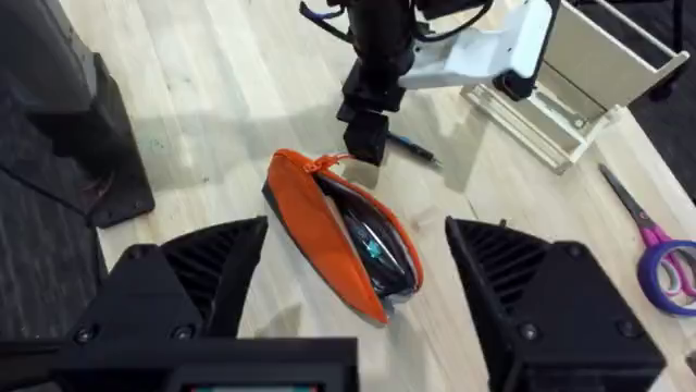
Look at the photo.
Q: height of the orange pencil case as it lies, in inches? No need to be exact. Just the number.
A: 4
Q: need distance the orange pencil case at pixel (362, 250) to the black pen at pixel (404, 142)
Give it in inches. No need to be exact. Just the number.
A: 7
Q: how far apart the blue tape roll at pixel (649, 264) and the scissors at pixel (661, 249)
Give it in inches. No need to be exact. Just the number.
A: 1
